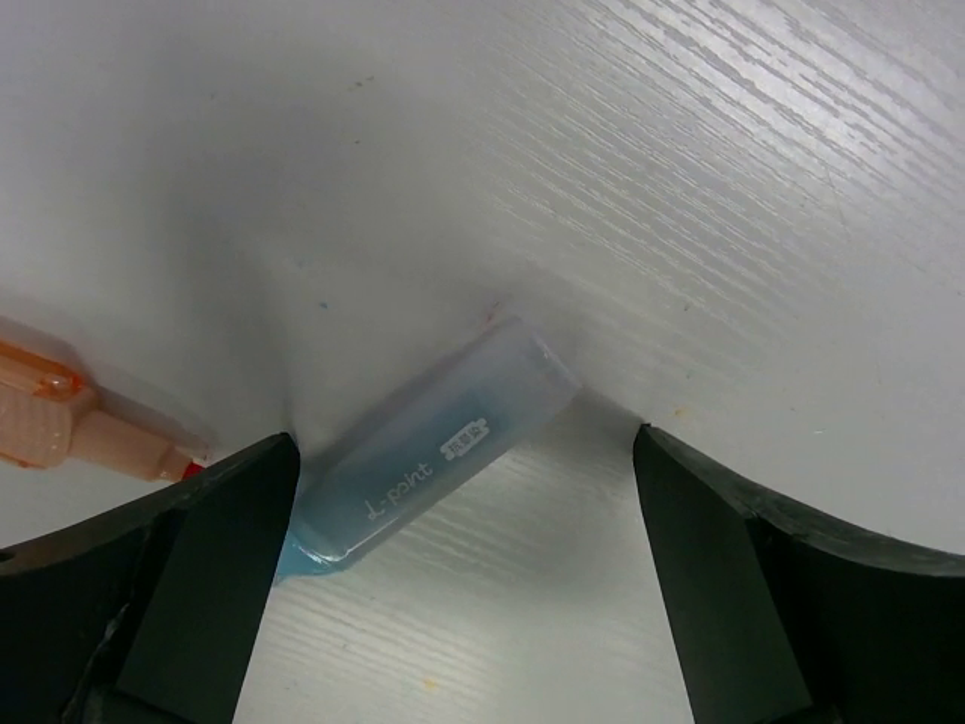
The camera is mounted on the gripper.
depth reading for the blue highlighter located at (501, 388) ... 14.4 cm
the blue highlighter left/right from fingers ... right: 0.9 cm
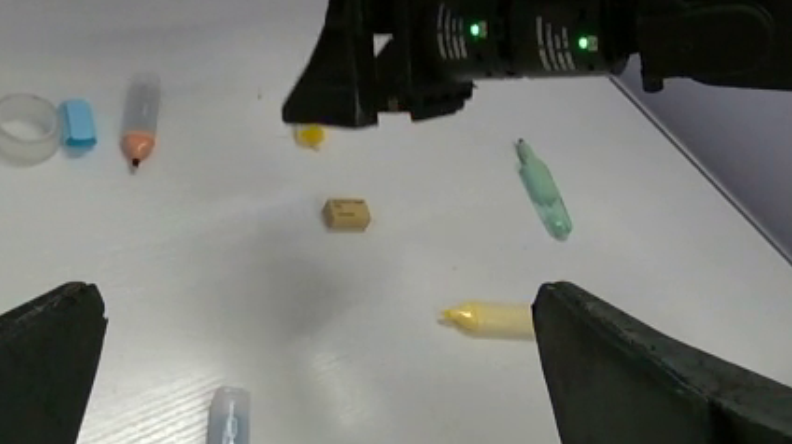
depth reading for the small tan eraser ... 56.8 cm
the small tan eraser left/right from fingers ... right: 0.5 cm
